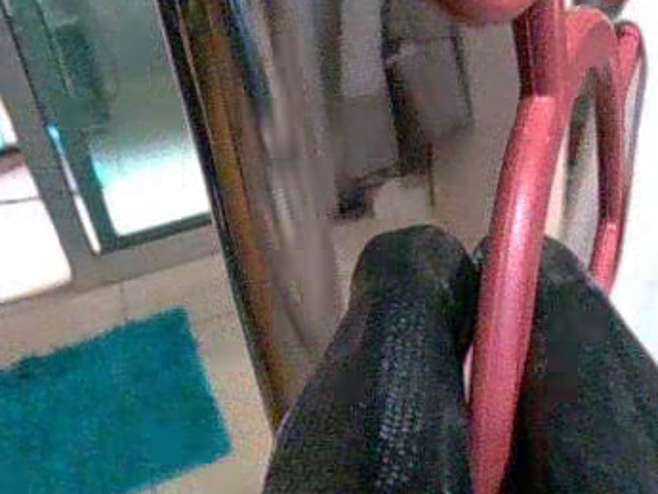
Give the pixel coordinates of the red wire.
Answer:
[534,147]

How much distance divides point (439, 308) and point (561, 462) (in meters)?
0.018

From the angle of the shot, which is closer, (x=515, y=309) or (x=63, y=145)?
(x=515, y=309)

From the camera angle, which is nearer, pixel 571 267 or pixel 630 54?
pixel 571 267

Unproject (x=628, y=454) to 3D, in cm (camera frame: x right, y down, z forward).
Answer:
(2.3, 1.6, 5.9)

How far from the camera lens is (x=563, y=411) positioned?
0.206 ft

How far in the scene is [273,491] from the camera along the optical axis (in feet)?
0.210

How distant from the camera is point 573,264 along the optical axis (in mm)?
81

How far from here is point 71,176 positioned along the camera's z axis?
130.7 centimetres

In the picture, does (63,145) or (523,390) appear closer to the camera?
(523,390)

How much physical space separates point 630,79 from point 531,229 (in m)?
0.086

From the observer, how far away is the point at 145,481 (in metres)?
1.102

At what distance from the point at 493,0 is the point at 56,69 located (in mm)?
1249

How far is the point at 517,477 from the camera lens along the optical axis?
0.066m

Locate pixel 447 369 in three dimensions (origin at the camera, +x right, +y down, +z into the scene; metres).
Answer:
(0.010, 0.010, 0.065)

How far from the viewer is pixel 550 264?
0.080 m

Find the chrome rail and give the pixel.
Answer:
(233,210)

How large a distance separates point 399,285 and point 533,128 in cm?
2.2

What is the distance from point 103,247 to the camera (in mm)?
1404
